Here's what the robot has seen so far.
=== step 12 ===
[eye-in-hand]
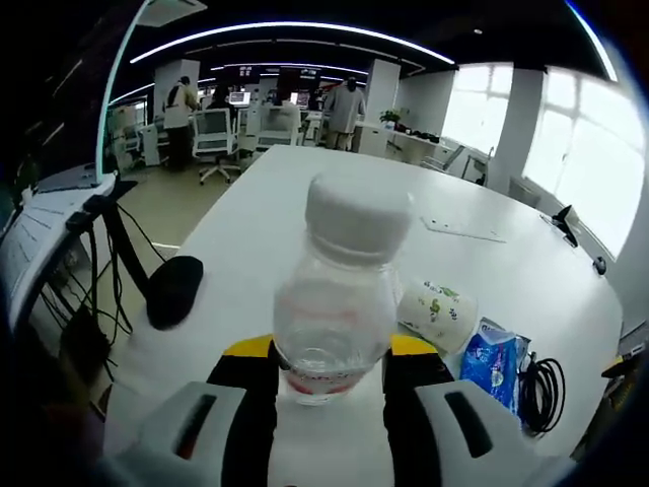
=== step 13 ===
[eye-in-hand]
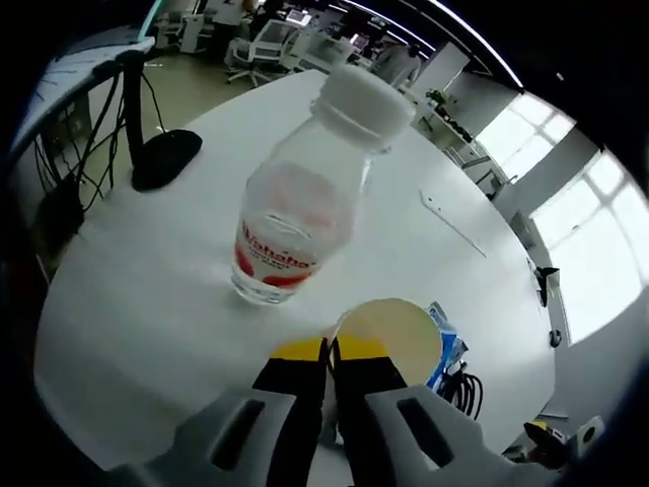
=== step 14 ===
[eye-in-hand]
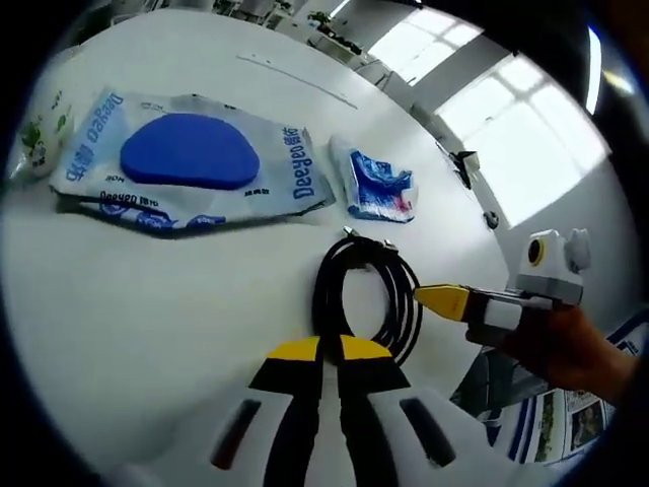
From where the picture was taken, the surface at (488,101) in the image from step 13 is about 10.3 ft away.
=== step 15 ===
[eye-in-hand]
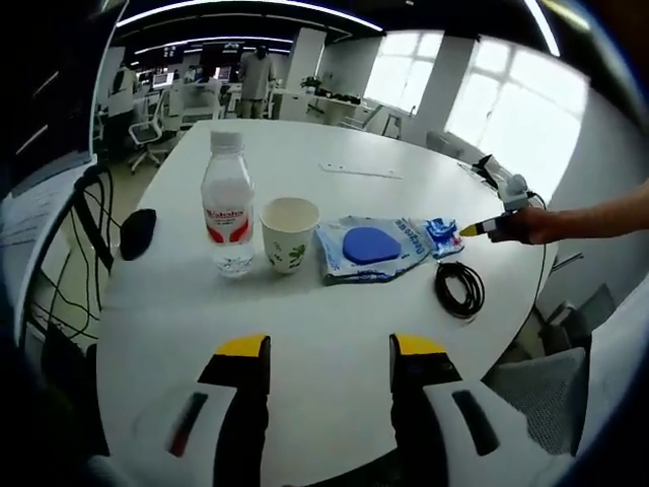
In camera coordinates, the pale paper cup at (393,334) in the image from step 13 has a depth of 0.4 ft.
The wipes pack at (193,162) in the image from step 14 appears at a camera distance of 0.4 ft.
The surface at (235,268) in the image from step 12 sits 0.9 ft from the camera.
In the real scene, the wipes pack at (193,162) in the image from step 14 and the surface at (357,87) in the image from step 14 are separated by 2.2 ft, point to point.
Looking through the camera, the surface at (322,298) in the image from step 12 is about 0.2 ft away.
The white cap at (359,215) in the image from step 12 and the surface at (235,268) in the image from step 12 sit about 0.8 ft from each other.
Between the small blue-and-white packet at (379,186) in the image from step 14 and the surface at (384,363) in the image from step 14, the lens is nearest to the surface at (384,363) in the image from step 14.
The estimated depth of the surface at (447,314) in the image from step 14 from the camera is 0.5 ft.
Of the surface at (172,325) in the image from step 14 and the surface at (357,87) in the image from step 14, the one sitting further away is the surface at (357,87) in the image from step 14.
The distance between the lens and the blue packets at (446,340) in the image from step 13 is 0.6 ft.
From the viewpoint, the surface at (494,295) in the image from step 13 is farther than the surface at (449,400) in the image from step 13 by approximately 0.8 ft.
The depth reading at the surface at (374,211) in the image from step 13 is 1.1 ft.
